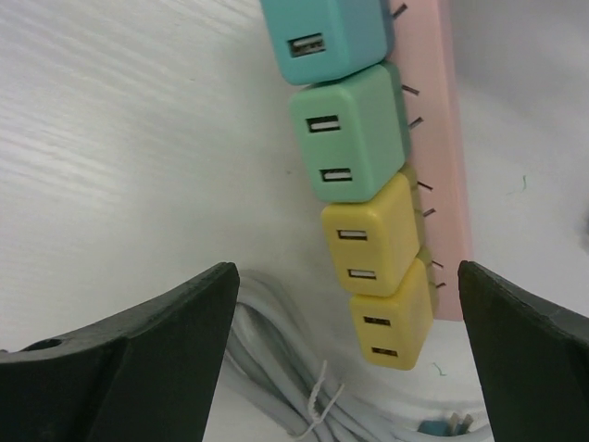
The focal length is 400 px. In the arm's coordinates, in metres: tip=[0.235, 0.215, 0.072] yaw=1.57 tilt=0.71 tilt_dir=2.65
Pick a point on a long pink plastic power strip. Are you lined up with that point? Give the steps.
Long pink plastic power strip: pixel (421, 56)
Spot straight below the gripper: (341, 265)
Gap right in the image ≈ 0.033 m
Gap up in the image ≈ 0.076 m
Image right, in the arm's axes = (cos(yaw), sin(yaw)) = (cos(1.57), sin(1.57)) = (0.001, 1.000)
Image up, in the arm's axes = (-sin(yaw), cos(yaw)) = (-1.000, 0.001)
Move = gap right · image right + gap up · image up = 0.033 · (0.001, 1.000) + 0.076 · (-1.000, 0.001) = (-0.076, 0.033) m
New position = tip + move = (0.235, 0.215) + (-0.076, 0.033) = (0.159, 0.248) m
Length of the move = √((-0.076)² + 0.033²) = 0.083 m
Lined up (within 0.02 m)? 0.083 ≥ 0.02, so no
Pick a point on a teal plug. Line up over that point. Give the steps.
Teal plug: pixel (347, 113)
Spot straight below the gripper: (341, 265)
Gap right in the image ≈ -0.003 m
Gap up in the image ≈ 0.056 m
Image right, in the arm's axes = (cos(yaw), sin(yaw)) = (cos(1.57), sin(1.57)) = (0.001, 1.000)
Image up, in the arm's axes = (-sin(yaw), cos(yaw)) = (-1.000, 0.001)
Move = gap right · image right + gap up · image up = -0.003 · (0.001, 1.000) + 0.056 · (-1.000, 0.001) = (-0.056, -0.003) m
New position = tip + move = (0.235, 0.215) + (-0.056, -0.003) = (0.179, 0.212) m
Length of the move = √((-0.056)² + (-0.003)²) = 0.056 m
Lined up to begin with (within 0.02 m)? 0.056 ≥ 0.02, so no
